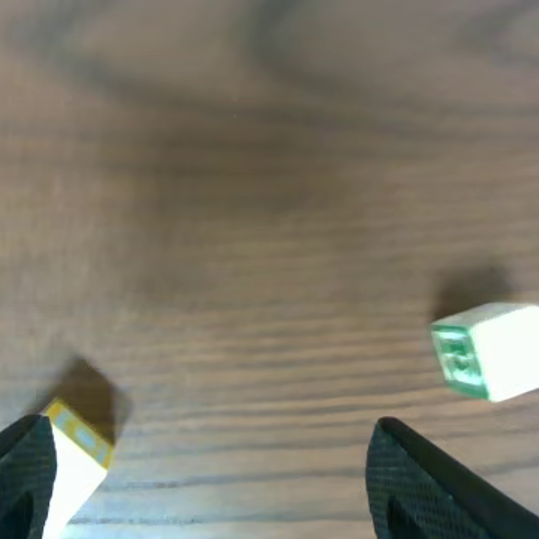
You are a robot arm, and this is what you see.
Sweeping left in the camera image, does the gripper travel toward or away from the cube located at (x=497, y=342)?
away from

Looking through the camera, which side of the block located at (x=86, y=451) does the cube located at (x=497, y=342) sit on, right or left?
right

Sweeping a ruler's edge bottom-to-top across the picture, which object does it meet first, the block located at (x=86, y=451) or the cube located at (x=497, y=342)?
the block

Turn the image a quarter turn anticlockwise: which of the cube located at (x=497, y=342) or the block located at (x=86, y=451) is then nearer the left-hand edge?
the cube

